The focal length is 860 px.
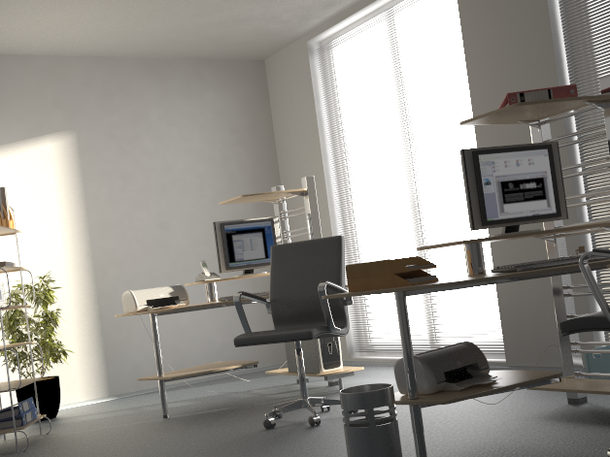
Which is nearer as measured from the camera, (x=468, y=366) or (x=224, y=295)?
(x=468, y=366)

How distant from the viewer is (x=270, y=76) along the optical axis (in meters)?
8.44

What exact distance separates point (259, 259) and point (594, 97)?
307 cm

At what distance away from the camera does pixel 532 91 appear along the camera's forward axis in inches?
158

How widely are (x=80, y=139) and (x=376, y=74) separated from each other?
102 inches

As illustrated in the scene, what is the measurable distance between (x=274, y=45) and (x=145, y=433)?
4.11m

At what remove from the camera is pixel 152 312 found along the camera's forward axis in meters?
5.68

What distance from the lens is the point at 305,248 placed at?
528 centimetres

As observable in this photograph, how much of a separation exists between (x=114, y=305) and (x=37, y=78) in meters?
2.03

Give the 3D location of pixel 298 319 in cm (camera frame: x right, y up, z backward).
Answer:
(-4, -55, -520)

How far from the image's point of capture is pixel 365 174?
732cm

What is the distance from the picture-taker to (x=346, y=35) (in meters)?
7.40

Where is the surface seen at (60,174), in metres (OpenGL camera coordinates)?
(-2.08, 0.46, -7.36)

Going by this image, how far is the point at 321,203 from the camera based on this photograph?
7.85 m

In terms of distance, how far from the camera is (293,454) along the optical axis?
4013 mm

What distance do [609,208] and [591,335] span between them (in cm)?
79

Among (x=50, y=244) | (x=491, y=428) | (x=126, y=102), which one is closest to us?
(x=491, y=428)

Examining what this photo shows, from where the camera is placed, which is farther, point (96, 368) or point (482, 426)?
point (96, 368)

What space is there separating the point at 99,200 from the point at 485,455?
4.89m

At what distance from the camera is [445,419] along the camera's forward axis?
14.4ft

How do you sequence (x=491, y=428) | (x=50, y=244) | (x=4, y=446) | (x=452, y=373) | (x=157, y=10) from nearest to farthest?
(x=452, y=373)
(x=491, y=428)
(x=4, y=446)
(x=157, y=10)
(x=50, y=244)

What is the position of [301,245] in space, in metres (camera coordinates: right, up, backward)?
(-0.02, -0.11, -5.29)

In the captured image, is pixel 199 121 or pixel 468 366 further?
pixel 199 121
